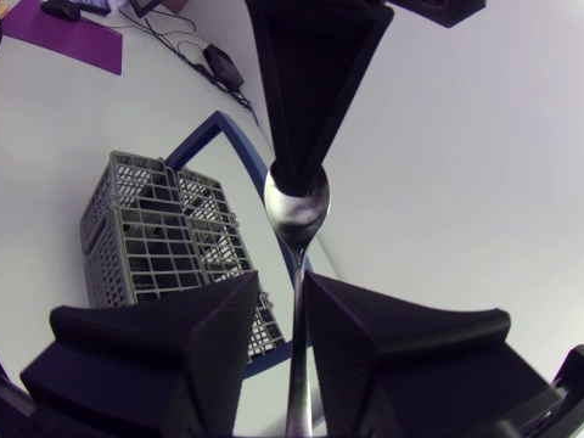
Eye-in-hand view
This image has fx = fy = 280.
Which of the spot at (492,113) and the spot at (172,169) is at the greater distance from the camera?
the spot at (492,113)
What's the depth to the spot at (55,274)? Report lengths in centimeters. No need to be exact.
21 cm
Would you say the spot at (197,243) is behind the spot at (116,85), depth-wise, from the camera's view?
no
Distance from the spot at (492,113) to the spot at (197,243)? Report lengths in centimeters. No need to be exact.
76 cm
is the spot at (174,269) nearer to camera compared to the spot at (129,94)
yes
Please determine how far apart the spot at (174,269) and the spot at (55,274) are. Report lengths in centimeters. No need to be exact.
15 cm
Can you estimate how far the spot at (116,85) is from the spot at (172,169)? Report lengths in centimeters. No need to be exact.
37 cm
